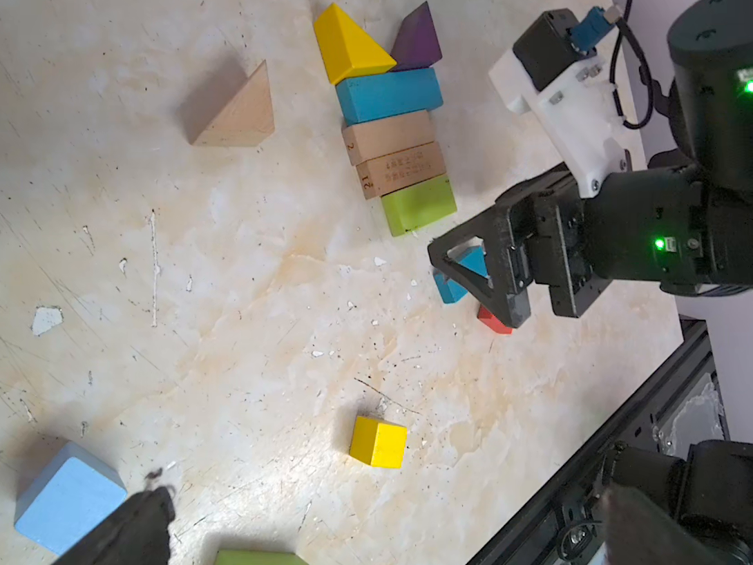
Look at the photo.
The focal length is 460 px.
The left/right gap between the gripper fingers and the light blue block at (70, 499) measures thirteen centimetres left.
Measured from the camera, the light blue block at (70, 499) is nineteen centimetres away.
